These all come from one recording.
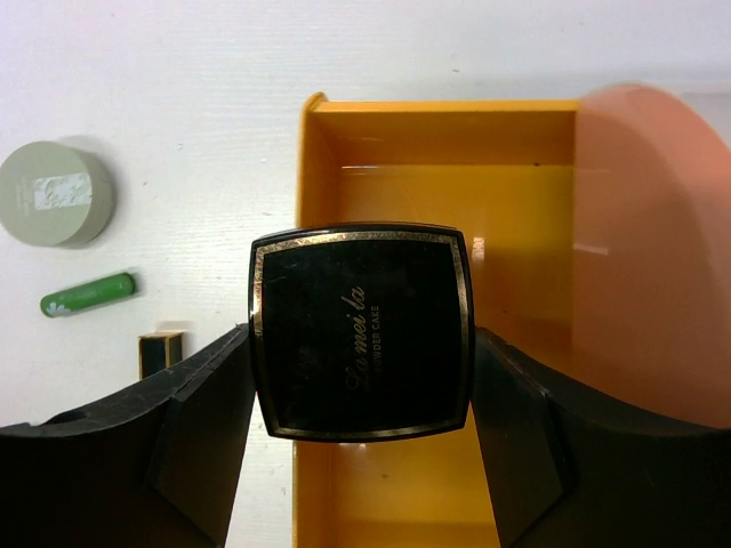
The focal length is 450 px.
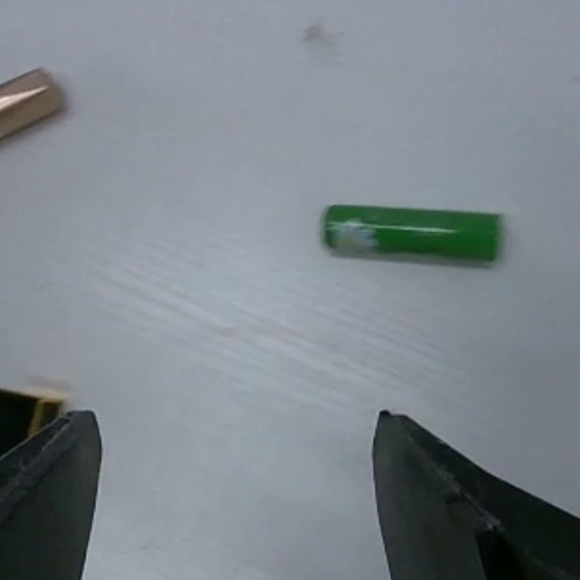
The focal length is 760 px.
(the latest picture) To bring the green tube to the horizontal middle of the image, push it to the left.
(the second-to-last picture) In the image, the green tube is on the left.
